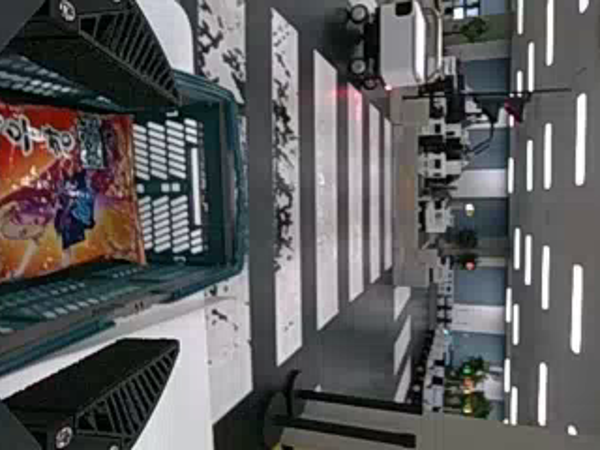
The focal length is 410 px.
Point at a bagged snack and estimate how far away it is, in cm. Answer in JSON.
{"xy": [64, 210], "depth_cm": 37.0}
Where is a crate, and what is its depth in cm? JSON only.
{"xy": [180, 240], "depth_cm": 47.5}
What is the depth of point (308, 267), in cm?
308.8
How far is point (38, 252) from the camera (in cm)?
35.1
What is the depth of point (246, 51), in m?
2.20
